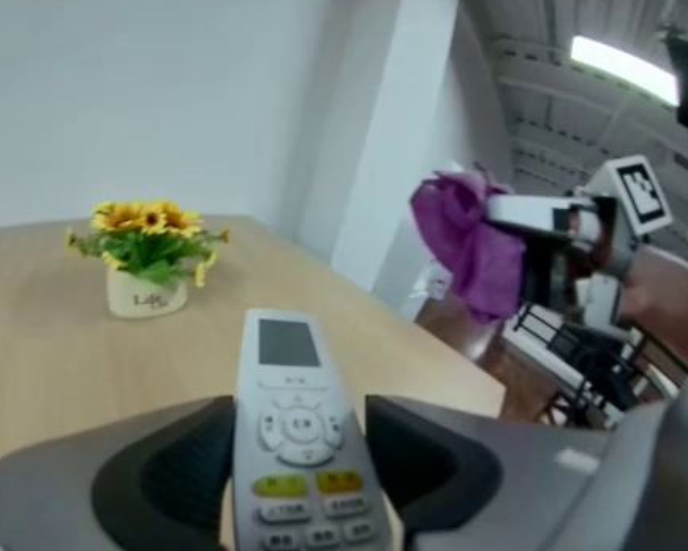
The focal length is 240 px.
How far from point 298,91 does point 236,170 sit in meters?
0.412

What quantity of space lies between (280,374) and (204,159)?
837mm

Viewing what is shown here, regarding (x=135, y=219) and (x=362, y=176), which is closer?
(x=135, y=219)

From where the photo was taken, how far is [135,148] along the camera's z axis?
48.1cm

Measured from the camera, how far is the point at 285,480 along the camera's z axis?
0.062m

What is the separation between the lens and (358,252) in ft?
3.901

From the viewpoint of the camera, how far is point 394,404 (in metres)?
0.087

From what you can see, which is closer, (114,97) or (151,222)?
(151,222)

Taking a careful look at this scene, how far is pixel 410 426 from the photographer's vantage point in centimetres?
7.2

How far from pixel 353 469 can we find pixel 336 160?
106.3 centimetres

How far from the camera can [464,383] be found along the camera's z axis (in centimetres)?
42.8

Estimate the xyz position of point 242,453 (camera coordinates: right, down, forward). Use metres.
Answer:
(-0.032, 0.063, 0.066)

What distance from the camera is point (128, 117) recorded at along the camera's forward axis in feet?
1.402

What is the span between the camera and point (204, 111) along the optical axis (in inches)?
23.29

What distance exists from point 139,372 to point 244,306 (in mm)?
208

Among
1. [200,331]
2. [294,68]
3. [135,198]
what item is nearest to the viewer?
[200,331]

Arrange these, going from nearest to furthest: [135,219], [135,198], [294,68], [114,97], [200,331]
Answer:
[135,219] < [200,331] < [114,97] < [135,198] < [294,68]

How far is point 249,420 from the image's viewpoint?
78 millimetres

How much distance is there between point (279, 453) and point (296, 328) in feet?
0.213

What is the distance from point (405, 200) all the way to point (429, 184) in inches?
45.45

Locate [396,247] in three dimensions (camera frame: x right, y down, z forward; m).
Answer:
(0.341, -0.179, 1.584)

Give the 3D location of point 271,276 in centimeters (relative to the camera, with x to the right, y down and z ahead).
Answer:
(-16.2, 0.1, 51.9)

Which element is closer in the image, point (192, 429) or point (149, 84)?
point (192, 429)
